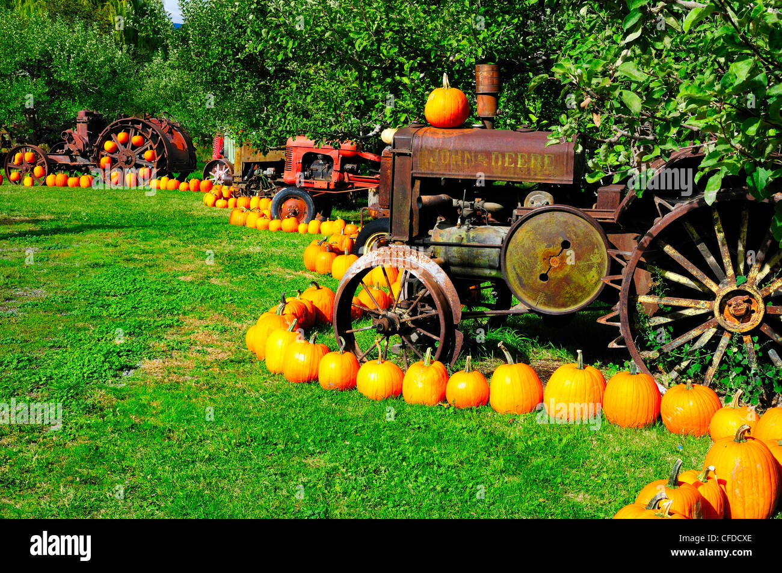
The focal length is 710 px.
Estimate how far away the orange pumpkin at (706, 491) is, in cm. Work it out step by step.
Endpoints: (695, 469), (713, 518)
Real size: about 30.5 cm
Size in the image = sqrt((713 - 695)^2 + (518 - 469)^2) = 52 px
Distance from the camera = focal length * real size / size in the image = 710 * 30.5 / 52 = 416.4 cm
